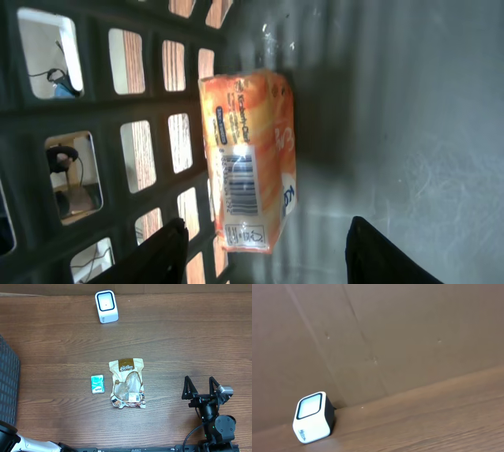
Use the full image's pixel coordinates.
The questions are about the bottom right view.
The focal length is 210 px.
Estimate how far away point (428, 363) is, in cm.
61.1
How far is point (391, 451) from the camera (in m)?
0.41
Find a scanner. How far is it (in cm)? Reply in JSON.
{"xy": [313, 417], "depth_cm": 54.0}
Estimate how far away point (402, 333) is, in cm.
57.5
